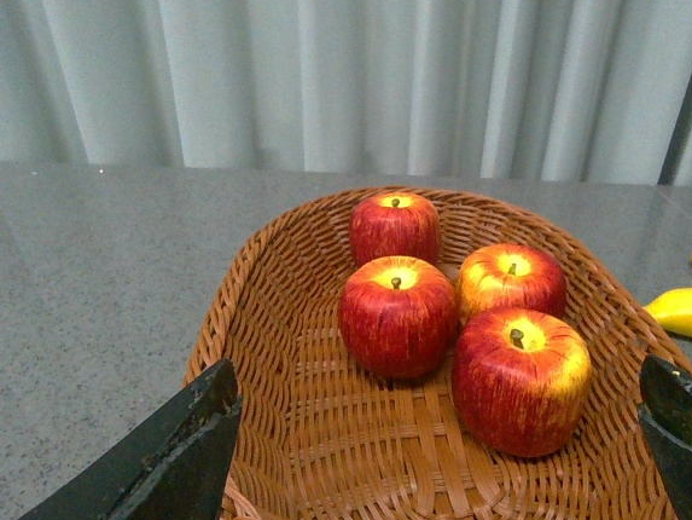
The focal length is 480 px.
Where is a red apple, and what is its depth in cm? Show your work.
Pixel: (393, 224)
Endpoints: (349, 230), (438, 227)
Span in the image = √((438 - 349)² + (230 - 227)²) = 89 px
Real span ≈ 6.5 cm
Depth = focal length × real span / span in the image = 480 × 6.5 / 89 = 35.1 cm
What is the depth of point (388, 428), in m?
0.260
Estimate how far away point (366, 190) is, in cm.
41.2
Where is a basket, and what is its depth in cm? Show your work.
Pixel: (350, 457)
Endpoints: (187, 365), (691, 365)
Span in the image = 691 - 187 = 504 px
Real span ≈ 23.9 cm
Depth = focal length × real span / span in the image = 480 × 23.9 / 504 = 22.8 cm
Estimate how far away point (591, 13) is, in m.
0.551
